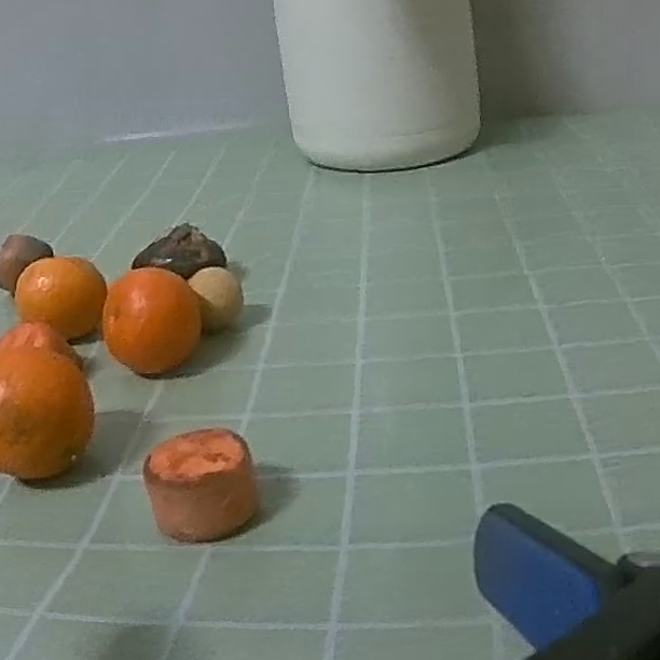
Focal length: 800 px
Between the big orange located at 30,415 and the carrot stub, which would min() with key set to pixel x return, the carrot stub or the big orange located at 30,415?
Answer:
The big orange
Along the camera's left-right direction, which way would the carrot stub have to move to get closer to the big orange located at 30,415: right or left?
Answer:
Left
